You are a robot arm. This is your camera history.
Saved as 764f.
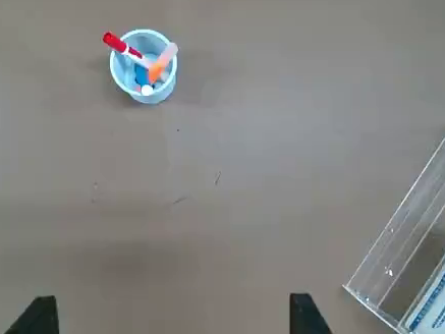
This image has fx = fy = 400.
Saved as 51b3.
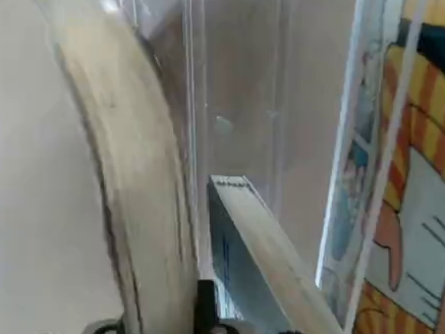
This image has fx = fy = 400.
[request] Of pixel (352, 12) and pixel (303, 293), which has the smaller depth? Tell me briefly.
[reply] pixel (303, 293)
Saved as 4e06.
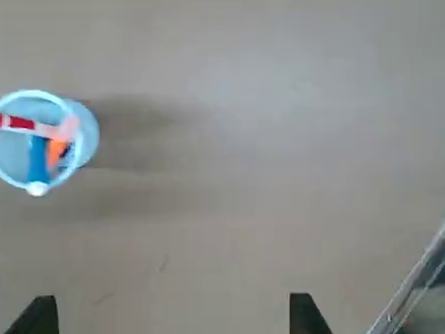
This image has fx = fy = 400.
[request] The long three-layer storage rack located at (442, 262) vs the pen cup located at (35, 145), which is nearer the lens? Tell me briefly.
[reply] The pen cup is nearer.
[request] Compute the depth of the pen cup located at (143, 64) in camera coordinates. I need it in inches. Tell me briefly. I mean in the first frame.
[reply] About 21 inches.
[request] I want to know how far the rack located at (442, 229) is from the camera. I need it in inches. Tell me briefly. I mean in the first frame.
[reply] I'd say 26 inches.
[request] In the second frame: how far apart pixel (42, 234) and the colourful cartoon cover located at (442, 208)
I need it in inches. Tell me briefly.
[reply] Straight line: 14 inches.
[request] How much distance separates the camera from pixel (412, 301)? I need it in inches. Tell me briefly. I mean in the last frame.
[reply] 20 inches from the camera.
